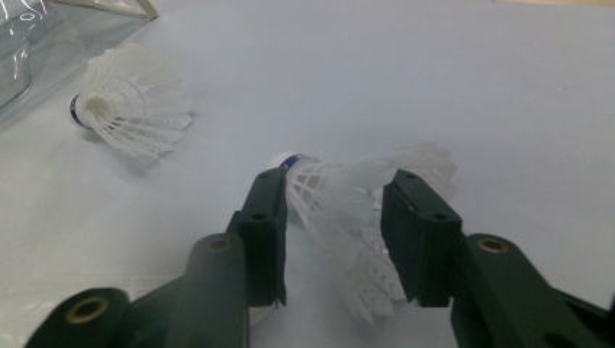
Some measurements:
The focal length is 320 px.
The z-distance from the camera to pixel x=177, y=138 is eight inches.
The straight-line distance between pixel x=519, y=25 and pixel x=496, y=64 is two inches.
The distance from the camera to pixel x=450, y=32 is nine inches.
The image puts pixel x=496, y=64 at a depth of eight inches.
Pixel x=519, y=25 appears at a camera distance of nine inches.
